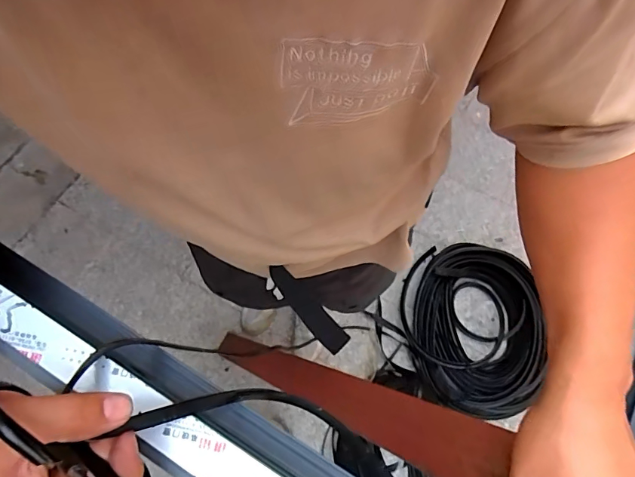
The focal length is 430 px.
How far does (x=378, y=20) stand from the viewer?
0.691 ft

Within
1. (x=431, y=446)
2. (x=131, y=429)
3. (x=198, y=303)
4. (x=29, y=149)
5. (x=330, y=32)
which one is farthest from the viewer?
(x=29, y=149)

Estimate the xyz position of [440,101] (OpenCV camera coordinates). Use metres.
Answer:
(0.075, -0.084, 0.265)

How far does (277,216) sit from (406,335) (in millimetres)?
1227

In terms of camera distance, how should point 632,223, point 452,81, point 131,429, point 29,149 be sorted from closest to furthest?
point 452,81 < point 131,429 < point 632,223 < point 29,149

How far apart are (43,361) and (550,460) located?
1.275 ft

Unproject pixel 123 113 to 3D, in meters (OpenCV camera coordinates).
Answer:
(-0.127, -0.082, 0.282)

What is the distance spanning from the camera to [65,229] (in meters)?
1.665

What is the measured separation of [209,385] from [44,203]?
1644 millimetres

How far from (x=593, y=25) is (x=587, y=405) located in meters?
0.262

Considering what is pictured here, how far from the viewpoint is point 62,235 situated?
5.418 feet

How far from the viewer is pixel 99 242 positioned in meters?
1.653

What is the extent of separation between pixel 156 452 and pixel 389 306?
1.310 metres

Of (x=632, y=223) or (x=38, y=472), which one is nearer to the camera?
(x=38, y=472)

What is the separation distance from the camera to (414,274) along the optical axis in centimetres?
158.4

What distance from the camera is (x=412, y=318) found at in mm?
1519

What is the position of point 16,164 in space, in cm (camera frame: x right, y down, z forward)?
(-119.2, -29.1, 170.7)

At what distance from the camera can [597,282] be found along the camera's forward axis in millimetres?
320

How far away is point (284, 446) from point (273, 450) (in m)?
0.011

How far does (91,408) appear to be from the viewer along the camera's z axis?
0.258 metres

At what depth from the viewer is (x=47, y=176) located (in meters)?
1.741

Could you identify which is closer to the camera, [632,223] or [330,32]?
[330,32]

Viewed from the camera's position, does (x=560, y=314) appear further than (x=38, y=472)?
Yes
